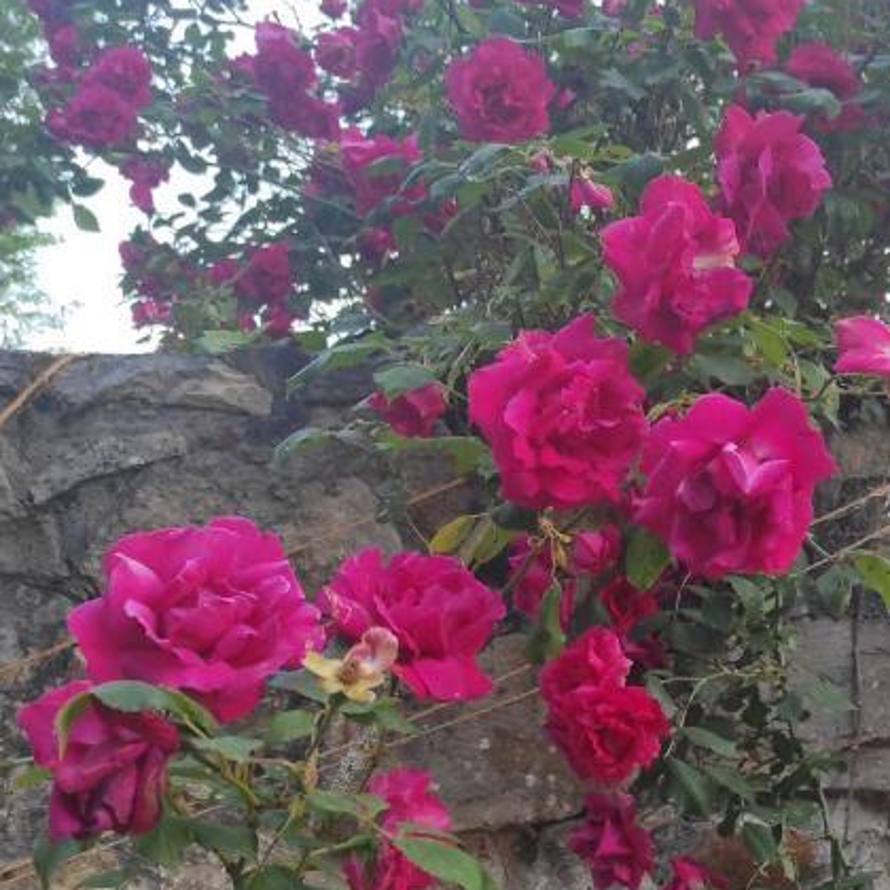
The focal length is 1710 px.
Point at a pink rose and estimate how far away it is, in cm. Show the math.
Location: (198, 613)
Opposite edges: (73, 613), (318, 615)
Apparent size = √((318 - 73)² + (615 - 613)²) = 245 px
Physical size ≈ 10.0 cm
Distance = focal length × physical size / apparent size = 1710 × 10.0 / 245 = 69.8 cm
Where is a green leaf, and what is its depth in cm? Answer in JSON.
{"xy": [469, 884], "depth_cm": 71.9}
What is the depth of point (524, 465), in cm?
83.4
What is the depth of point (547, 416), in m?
0.839
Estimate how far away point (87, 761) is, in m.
0.679
